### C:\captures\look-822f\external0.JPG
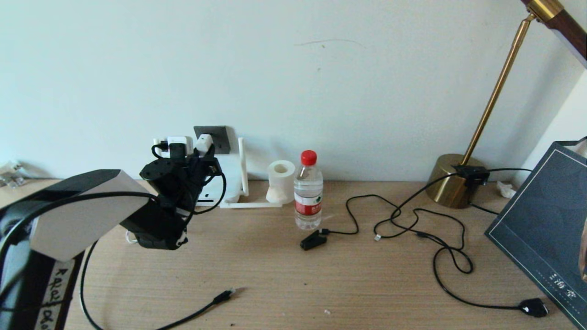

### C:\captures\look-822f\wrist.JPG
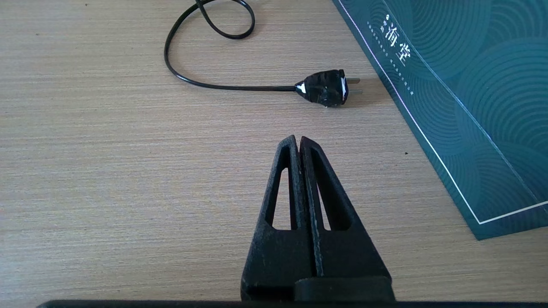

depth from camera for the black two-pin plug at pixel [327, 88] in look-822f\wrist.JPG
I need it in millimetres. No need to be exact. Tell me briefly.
I'd estimate 253 mm.
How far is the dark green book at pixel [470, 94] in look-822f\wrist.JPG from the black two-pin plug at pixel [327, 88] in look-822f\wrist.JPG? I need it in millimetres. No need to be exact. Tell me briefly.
About 111 mm.
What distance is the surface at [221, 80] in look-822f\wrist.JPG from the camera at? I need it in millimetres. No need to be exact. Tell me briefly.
274 mm from the camera.
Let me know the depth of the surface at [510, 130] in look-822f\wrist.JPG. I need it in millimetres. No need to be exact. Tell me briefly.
181 mm.
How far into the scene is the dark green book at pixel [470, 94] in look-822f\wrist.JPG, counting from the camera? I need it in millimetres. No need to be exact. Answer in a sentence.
The dark green book at pixel [470, 94] in look-822f\wrist.JPG sits about 201 mm away.
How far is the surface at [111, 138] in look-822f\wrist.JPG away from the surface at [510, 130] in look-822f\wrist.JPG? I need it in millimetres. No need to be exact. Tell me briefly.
Straight line: 306 mm.
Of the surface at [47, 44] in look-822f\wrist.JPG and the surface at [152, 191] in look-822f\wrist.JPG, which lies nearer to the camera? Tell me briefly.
The surface at [152, 191] in look-822f\wrist.JPG is the nearer one.
